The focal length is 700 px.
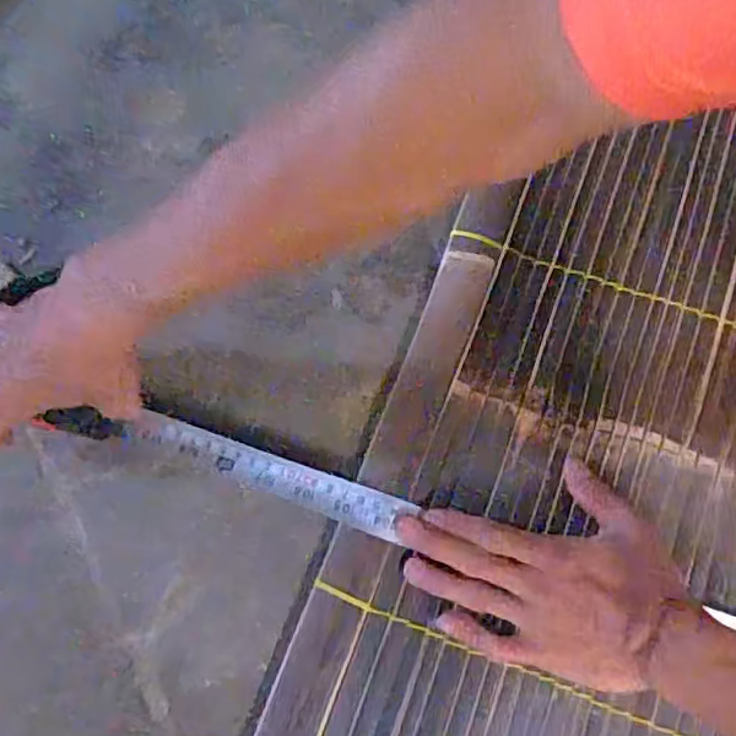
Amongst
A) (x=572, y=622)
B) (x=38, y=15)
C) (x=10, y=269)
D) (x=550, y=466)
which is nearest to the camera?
(x=572, y=622)

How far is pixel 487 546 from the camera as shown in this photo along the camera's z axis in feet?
1.274

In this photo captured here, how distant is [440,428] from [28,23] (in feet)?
1.382

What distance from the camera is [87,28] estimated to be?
1.725 ft

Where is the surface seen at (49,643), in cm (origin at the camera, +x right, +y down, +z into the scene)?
(-18.2, 15.8, 40.7)

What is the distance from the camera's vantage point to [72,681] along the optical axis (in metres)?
0.400

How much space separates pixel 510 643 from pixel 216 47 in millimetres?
447

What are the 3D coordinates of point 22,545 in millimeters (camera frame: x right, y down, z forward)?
(-204, 105, 422)

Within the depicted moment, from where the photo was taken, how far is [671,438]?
0.412m

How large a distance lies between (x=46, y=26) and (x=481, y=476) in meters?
0.450

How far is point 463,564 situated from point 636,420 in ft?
0.449

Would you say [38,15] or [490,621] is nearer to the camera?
[490,621]

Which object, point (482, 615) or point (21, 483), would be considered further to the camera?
point (21, 483)

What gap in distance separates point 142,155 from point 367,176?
165 millimetres

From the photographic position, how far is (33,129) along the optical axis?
0.500 m

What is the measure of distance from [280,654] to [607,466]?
0.216m

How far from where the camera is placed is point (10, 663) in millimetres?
405

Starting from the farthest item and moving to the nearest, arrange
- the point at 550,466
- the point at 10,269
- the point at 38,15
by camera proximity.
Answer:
the point at 38,15 → the point at 10,269 → the point at 550,466

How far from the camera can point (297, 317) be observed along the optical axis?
0.456 metres

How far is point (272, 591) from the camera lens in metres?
0.402

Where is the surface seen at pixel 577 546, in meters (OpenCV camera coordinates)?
(0.115, 0.098, 0.379)

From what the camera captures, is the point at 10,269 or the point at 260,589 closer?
the point at 260,589

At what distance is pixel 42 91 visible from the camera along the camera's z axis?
51.3 cm
